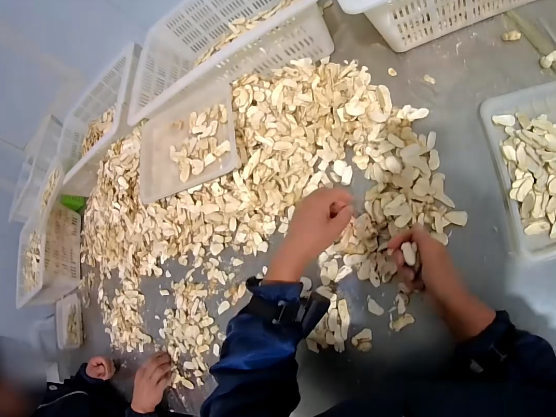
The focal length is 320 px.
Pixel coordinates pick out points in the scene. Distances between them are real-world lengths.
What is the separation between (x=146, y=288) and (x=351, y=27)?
0.843 m

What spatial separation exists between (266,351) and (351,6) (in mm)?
520

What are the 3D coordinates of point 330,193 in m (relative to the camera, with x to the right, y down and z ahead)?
(0.080, -0.022, 0.477)

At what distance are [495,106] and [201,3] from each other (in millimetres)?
838

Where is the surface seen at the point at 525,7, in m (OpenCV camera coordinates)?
(0.511, -0.398, 0.400)

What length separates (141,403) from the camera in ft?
1.941

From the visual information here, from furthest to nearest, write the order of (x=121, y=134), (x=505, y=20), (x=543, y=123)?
1. (x=121, y=134)
2. (x=505, y=20)
3. (x=543, y=123)

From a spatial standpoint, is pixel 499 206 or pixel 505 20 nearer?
pixel 499 206

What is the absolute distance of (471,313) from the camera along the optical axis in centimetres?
31.5

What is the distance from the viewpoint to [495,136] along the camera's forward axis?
0.397 metres

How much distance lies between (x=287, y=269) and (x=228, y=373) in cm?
16.6

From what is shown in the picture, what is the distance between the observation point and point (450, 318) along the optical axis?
1.098ft

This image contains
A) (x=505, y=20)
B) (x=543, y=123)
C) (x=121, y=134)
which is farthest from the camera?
(x=121, y=134)

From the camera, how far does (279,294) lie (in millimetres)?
398

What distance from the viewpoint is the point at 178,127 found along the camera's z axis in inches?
26.82

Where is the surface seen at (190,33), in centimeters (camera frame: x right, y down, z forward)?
(-28.9, -55.6, 87.8)

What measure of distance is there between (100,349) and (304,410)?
77.8 centimetres

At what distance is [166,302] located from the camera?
0.734 meters

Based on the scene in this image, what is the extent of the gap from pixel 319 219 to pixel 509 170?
295mm

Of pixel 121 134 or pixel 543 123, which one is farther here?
pixel 121 134

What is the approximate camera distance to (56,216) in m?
1.073

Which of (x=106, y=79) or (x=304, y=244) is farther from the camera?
(x=106, y=79)

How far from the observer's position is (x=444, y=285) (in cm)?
33.9
